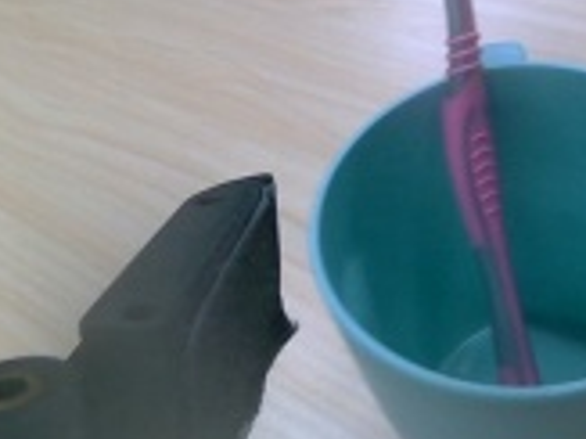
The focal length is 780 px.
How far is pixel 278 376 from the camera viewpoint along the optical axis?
10.34 inches

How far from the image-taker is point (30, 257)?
33.4cm

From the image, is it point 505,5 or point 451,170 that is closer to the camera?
point 451,170

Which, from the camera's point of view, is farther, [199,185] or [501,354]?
[199,185]

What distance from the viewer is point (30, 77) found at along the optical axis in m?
0.42

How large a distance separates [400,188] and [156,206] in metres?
0.16

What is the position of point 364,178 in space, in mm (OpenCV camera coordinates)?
(17, -10, 181)

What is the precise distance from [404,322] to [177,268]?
13.7 centimetres

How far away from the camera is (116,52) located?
420mm

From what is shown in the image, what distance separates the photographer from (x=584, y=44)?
1.073 feet

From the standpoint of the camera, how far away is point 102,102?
392mm

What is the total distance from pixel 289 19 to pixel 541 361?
0.774 feet

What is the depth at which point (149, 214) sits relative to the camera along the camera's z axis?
332 millimetres

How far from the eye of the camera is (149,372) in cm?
7.2

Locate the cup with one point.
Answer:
(530,289)

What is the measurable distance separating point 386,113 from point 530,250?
0.223 ft

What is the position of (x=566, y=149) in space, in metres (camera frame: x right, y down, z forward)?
(0.068, -0.017, 0.187)
